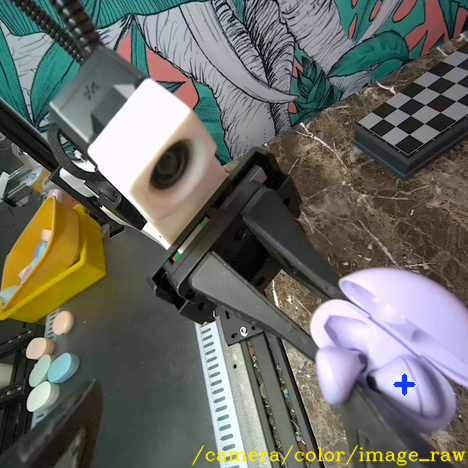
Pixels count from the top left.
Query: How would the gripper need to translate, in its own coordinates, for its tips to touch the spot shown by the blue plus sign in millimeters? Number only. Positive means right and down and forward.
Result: (+57, -15, -7)
